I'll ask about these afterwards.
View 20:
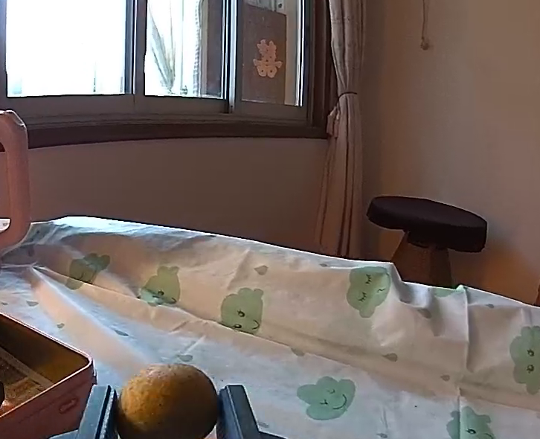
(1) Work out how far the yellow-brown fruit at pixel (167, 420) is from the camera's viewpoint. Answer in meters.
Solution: 0.1
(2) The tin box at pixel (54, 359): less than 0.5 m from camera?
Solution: yes
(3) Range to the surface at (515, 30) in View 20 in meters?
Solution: 2.0
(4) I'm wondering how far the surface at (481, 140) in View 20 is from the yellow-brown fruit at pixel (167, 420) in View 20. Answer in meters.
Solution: 2.5
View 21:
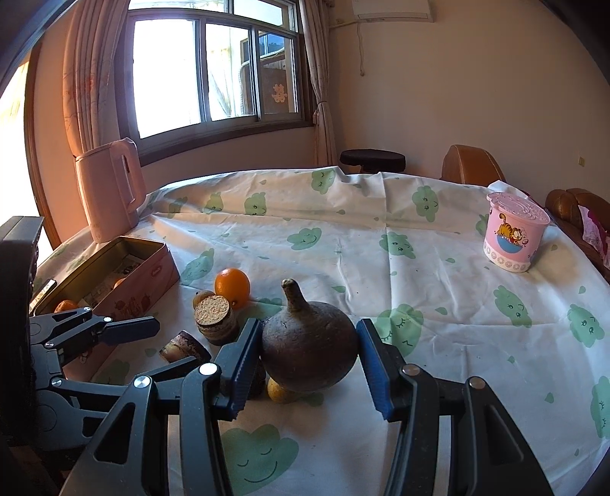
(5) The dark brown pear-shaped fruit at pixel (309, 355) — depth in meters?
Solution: 0.1
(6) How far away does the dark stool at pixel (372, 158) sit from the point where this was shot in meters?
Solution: 1.8
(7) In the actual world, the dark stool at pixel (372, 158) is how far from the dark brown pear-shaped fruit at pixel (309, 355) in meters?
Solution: 2.0
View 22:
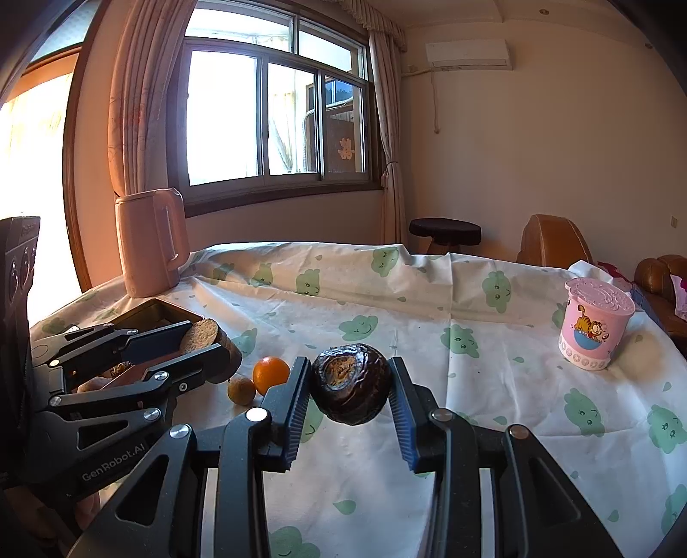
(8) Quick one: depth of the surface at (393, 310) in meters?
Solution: 0.4
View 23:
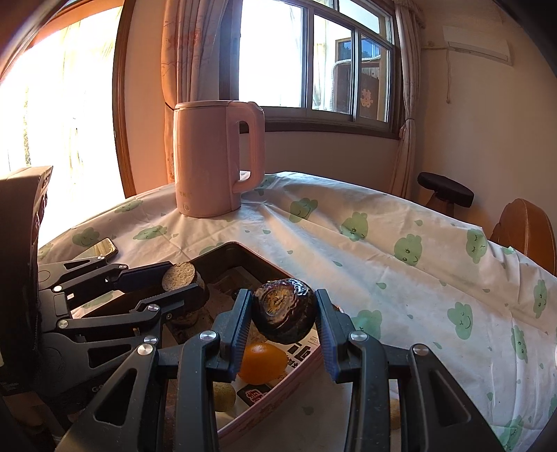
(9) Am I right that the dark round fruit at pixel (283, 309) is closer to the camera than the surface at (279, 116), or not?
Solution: yes
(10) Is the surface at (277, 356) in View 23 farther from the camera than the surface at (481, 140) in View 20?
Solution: no
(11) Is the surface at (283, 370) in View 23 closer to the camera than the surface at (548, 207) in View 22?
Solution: yes
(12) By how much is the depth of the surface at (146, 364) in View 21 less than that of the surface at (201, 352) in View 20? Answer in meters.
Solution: 0.2
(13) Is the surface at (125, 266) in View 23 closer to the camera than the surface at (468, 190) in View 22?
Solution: yes
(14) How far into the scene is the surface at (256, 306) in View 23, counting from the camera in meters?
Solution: 0.1
